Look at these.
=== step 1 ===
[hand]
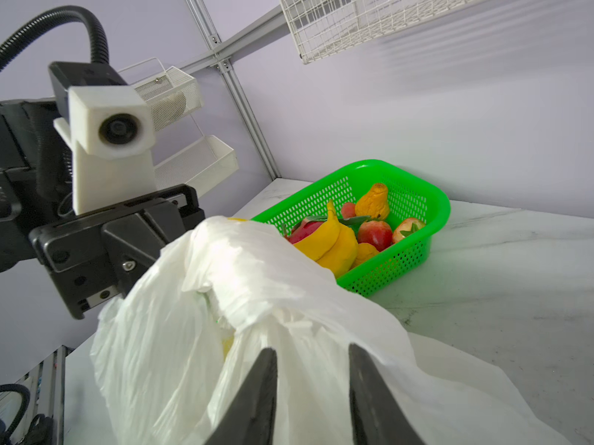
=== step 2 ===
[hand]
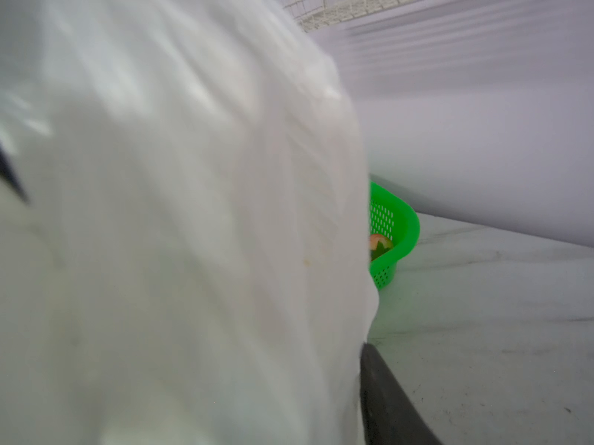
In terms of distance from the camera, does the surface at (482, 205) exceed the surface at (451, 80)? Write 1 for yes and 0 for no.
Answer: 1
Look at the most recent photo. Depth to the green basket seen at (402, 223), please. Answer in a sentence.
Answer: It's 328 mm away.
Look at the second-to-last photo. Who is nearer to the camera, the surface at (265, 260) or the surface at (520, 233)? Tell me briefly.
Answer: the surface at (265, 260)
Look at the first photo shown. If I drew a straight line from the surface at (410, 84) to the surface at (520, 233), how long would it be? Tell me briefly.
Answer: About 287 mm, straight-line.
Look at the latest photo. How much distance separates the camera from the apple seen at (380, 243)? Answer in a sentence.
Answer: The apple seen at (380, 243) sits about 340 mm away.
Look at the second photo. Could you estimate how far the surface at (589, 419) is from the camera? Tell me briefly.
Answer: Roughly 211 mm from the viewpoint.
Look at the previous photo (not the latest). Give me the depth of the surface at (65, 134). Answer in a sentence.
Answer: It's 149 mm away.
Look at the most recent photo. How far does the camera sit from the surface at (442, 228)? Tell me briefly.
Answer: Roughly 410 mm.
